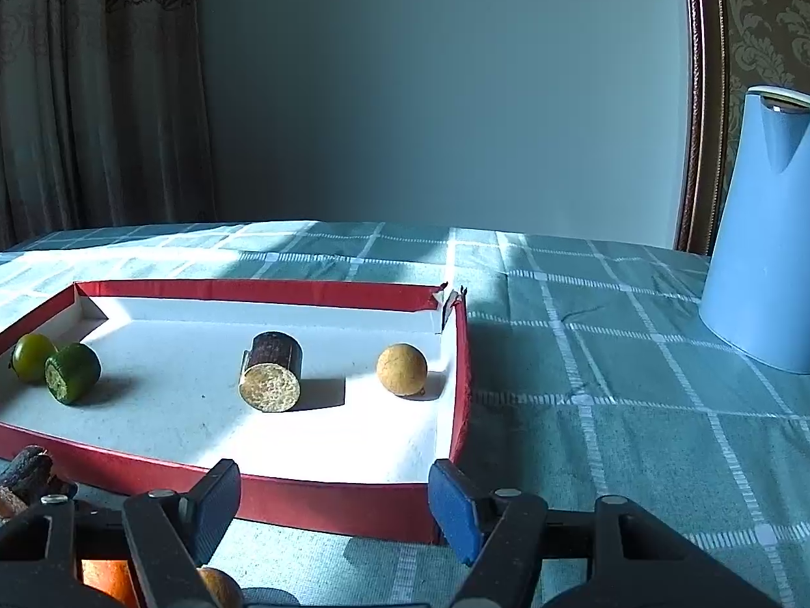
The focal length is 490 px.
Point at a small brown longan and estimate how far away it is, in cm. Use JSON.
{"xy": [399, 366], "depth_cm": 26.9}
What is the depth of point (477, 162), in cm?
100.3
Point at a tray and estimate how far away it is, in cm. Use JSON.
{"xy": [338, 463], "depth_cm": 23.7}
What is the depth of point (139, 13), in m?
0.975
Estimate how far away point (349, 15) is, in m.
0.965
